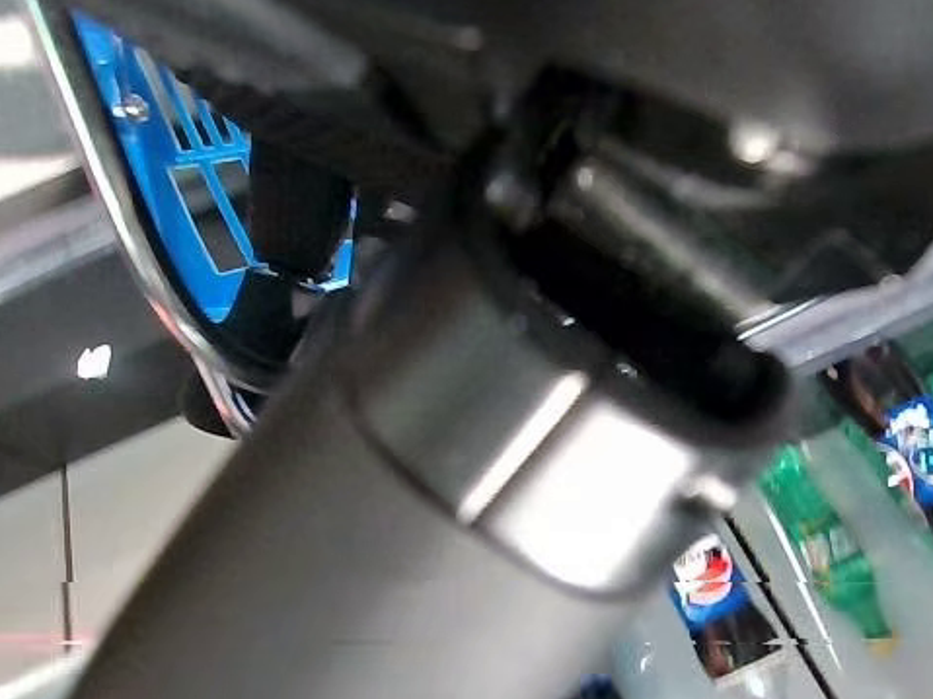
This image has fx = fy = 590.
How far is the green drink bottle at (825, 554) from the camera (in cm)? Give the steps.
Physical span ≈ 5.6 cm
Endpoints: (807, 567), (853, 537)
Span in the image = sqrt((853 - 807)^2 + (567 - 537)^2) = 55 px
Depth = focal length * physical span / span in the image = 590 * 5.6 / 55 = 60.1 cm
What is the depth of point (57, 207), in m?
0.619
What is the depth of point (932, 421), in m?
0.442
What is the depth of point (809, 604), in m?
0.614
